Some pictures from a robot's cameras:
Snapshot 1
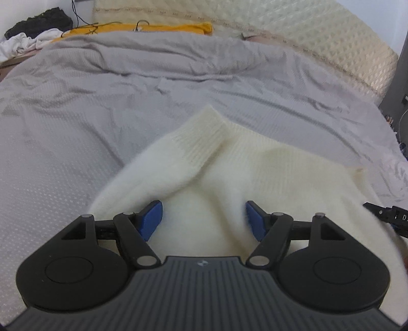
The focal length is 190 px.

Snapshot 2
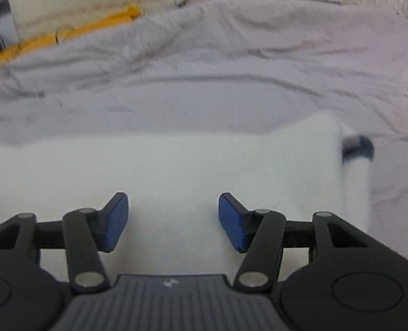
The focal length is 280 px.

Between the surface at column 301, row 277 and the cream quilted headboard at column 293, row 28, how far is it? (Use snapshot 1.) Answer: 96.7cm
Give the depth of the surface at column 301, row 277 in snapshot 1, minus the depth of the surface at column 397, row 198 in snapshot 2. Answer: -21.7cm
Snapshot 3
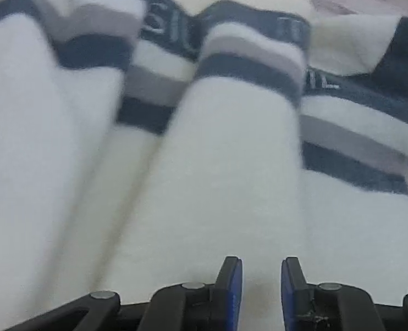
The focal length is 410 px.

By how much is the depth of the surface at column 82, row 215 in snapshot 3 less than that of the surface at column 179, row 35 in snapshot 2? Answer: 42.4cm
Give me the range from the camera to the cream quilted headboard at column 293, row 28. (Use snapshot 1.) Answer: 65.4cm
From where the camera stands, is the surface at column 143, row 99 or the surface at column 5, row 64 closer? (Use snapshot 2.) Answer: the surface at column 143, row 99
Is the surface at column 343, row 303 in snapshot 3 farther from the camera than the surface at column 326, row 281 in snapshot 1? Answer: yes
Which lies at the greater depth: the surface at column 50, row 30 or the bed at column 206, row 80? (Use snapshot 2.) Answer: the surface at column 50, row 30
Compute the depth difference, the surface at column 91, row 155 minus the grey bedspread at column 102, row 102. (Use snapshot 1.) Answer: -8.5cm
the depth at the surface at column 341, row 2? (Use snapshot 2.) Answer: 81.3cm
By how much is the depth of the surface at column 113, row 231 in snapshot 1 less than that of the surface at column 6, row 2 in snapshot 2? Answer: 79.7cm
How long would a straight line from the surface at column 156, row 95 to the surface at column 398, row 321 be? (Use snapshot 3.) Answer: 24.9cm
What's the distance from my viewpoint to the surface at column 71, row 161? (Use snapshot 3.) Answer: 23.1cm
